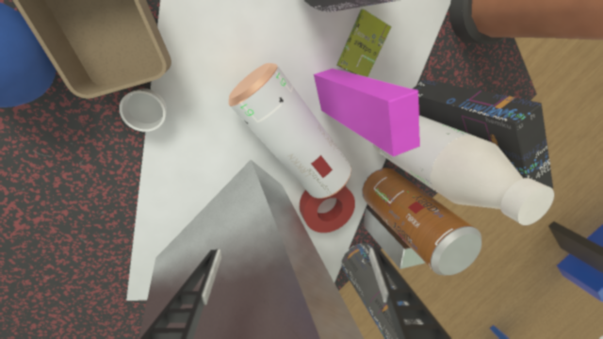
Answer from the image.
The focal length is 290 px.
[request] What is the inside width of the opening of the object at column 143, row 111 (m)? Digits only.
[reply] 0.030
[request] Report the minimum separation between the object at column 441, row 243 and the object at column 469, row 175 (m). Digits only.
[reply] 0.015
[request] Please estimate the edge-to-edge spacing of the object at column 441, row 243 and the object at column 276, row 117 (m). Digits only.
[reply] 0.049
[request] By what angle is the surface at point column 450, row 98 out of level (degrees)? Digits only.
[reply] 90
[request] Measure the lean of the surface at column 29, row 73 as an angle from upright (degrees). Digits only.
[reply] 30
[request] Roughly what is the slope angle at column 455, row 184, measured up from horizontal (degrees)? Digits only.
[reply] 65
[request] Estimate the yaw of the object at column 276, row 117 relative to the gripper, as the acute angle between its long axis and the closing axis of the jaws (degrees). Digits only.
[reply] 53
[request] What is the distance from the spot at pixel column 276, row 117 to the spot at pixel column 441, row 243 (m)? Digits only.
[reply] 0.174
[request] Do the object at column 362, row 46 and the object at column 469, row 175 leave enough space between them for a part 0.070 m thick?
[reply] No
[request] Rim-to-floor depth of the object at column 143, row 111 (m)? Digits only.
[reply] 0.016
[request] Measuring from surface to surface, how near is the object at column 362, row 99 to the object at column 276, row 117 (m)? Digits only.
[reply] 0.012
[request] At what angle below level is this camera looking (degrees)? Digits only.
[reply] 60
